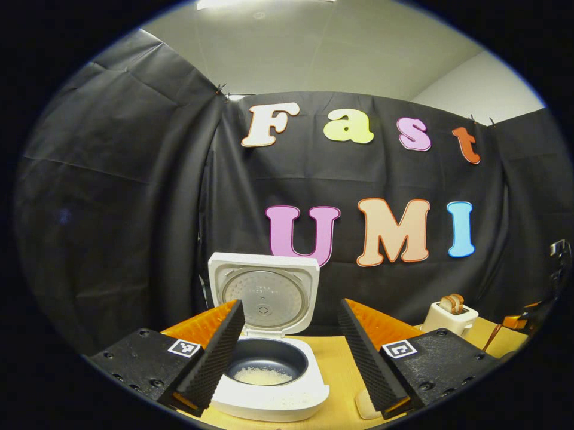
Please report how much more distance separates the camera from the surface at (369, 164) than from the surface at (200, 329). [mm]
630mm
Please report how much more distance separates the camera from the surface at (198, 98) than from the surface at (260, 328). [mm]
289mm
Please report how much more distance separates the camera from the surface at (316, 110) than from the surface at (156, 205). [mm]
273mm
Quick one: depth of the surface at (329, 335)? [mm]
663mm
